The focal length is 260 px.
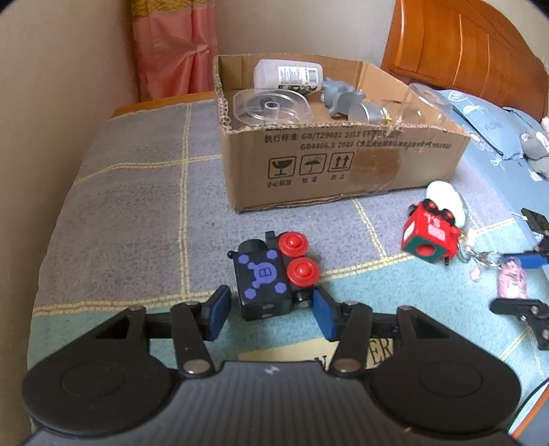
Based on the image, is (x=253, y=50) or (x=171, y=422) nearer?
(x=171, y=422)

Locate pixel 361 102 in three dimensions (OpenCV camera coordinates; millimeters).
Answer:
(98, -139, 242)

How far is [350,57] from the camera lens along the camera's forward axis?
88.7 centimetres

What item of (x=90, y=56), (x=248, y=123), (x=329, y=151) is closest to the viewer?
(x=329, y=151)

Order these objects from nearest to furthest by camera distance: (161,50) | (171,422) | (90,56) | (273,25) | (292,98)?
(171,422)
(292,98)
(90,56)
(161,50)
(273,25)

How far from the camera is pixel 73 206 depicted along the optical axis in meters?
0.200

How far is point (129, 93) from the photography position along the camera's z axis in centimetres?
53.8

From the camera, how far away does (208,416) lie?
0.136ft

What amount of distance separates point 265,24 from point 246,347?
1.040 metres

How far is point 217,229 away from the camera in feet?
0.653

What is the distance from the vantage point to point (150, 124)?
0.968ft

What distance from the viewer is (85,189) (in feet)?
0.702

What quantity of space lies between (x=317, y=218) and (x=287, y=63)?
0.218 m

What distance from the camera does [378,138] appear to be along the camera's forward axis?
0.583ft

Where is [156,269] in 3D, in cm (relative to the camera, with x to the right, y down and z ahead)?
(-8.4, 2.8, 17.2)

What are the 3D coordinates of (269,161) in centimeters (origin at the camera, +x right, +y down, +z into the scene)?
(-0.1, -4.8, 17.4)

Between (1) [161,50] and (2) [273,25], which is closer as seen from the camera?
(1) [161,50]

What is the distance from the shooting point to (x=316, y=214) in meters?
0.215

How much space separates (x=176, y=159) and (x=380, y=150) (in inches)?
7.85

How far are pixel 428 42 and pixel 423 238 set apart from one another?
1.045m

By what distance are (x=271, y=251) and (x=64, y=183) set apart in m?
0.329

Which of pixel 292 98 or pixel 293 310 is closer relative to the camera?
pixel 293 310

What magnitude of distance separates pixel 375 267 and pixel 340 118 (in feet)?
0.651
